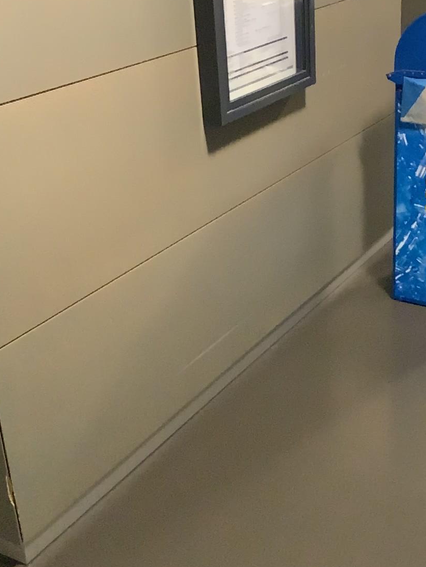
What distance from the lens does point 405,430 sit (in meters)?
2.38

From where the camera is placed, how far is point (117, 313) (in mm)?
2127

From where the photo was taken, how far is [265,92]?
2429 mm

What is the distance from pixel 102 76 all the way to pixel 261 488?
1129 mm

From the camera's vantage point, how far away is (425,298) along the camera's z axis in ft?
9.74

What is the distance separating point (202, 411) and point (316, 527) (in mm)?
583

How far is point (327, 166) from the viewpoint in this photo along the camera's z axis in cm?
291

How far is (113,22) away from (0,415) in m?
0.92

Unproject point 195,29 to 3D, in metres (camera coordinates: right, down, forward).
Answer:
(-0.05, -0.66, 2.12)

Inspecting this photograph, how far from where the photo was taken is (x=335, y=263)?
123 inches

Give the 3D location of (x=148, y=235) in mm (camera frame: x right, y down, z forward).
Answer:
(-168, -125, 2179)

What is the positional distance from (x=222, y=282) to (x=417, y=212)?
79cm

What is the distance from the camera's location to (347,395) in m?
2.56

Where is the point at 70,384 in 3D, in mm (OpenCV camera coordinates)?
(-339, 238, 2047)

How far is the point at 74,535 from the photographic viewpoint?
212 cm

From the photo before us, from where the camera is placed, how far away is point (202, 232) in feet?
7.79
